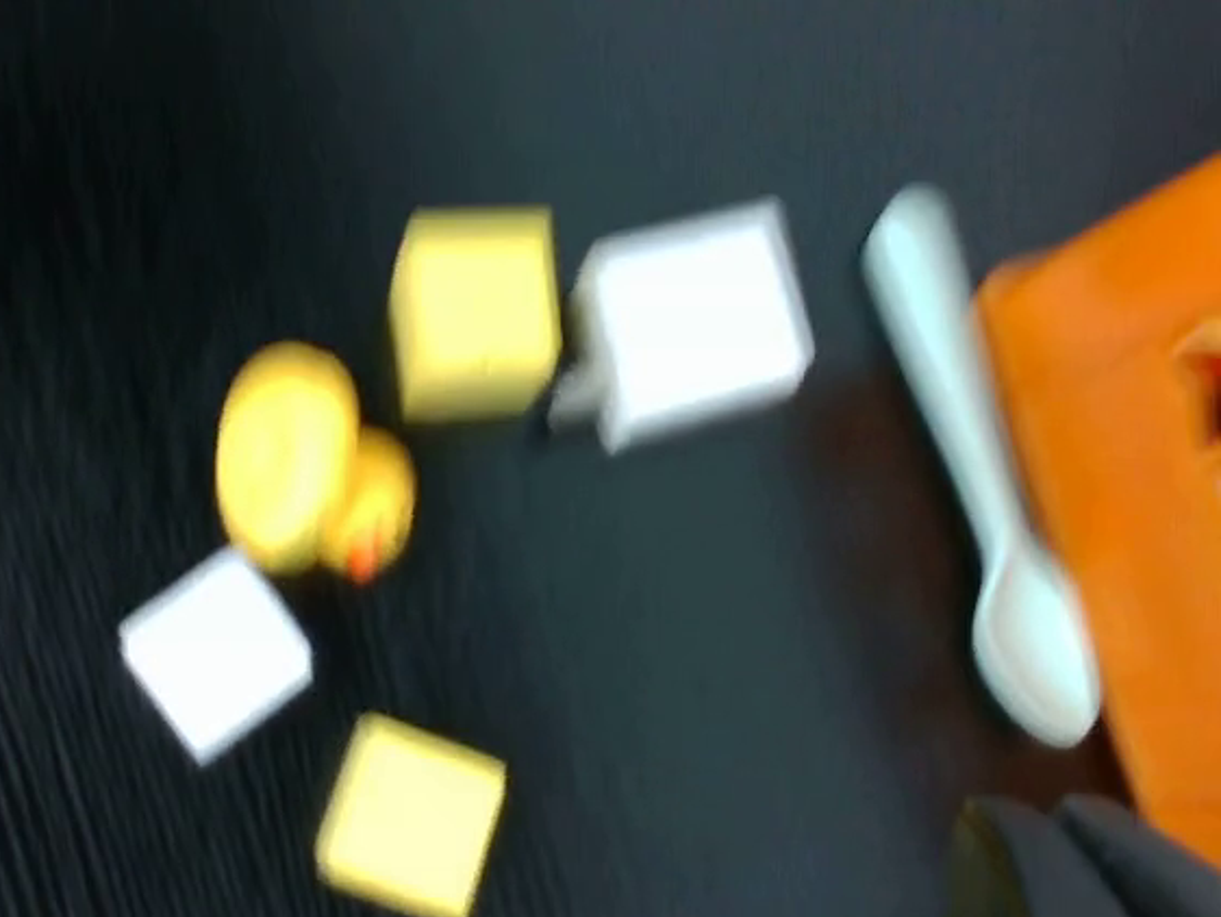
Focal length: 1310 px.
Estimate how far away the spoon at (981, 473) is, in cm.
40.9
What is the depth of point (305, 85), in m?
0.378
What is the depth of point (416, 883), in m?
0.327
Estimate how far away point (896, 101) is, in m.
0.415
